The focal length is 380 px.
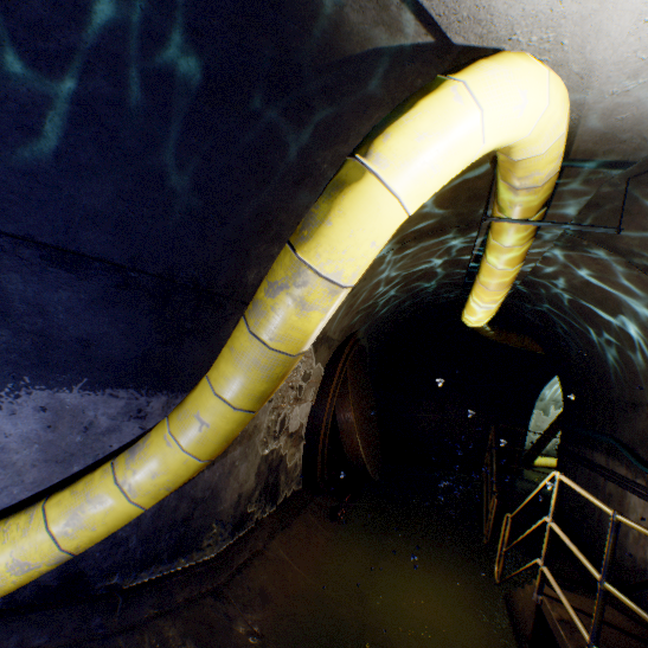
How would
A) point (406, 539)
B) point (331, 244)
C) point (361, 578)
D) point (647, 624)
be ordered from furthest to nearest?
point (406, 539), point (361, 578), point (647, 624), point (331, 244)

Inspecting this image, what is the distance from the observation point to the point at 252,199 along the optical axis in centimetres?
298

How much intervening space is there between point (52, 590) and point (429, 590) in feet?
15.4

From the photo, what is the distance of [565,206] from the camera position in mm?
3596

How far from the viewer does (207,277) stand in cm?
311

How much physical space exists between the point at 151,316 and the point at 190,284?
1.27ft

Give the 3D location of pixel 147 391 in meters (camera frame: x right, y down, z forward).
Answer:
(-1.40, 0.54, 2.97)

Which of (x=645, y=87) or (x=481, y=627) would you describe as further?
(x=481, y=627)

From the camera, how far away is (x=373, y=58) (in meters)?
2.40

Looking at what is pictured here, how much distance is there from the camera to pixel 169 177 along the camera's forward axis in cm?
266

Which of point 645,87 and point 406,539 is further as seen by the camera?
point 406,539

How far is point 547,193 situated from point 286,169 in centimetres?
203

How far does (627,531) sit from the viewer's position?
16.6ft

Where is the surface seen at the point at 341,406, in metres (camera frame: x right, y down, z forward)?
(0.28, 1.33, 5.98)

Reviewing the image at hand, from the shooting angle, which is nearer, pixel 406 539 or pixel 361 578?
pixel 361 578

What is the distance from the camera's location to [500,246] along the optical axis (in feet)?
12.5

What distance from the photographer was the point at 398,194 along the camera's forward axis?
176cm

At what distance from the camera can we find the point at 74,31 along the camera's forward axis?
2.09 m

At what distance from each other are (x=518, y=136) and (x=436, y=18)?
75 cm

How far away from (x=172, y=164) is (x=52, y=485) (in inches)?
95.2

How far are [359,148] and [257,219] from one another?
1460mm

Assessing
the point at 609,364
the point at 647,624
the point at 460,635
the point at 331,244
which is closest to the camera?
the point at 331,244

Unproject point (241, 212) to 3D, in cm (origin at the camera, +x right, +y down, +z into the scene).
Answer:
(-65, -86, 300)
